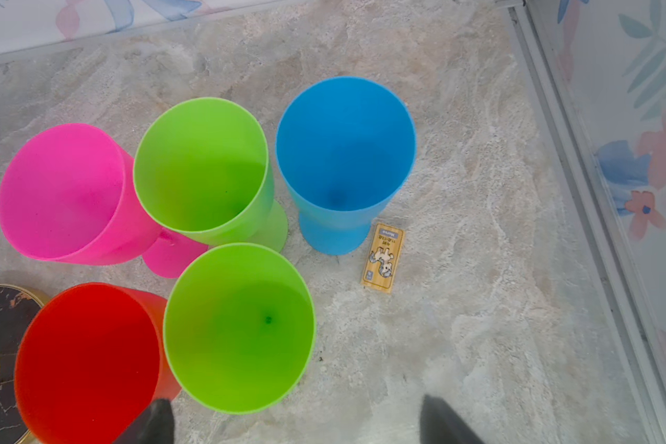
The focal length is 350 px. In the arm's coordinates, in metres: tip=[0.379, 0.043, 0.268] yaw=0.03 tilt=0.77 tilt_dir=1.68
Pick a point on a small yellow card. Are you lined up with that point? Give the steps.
Small yellow card: at (383, 257)
Going straight down, the gripper lands at: (306, 377)
Gap right in the image ≈ 0.070 m
Gap up in the image ≈ 0.086 m
Image right, in the arm's axes = (cos(yaw), sin(yaw)) = (cos(0.03), sin(0.03)) = (1.000, 0.030)
Image up, in the arm's axes = (-sin(yaw), cos(yaw)) = (-0.030, 1.000)
Move = gap right · image right + gap up · image up = 0.070 · (1.000, 0.030) + 0.086 · (-0.030, 1.000) = (0.067, 0.088) m
Target = tip + move = (0.379, 0.043) + (0.067, 0.088) = (0.446, 0.131) m
Distance to move = √(0.067² + 0.088²) = 0.111 m
Lined up (within 0.02 m)? 0.111 ≥ 0.02, so no
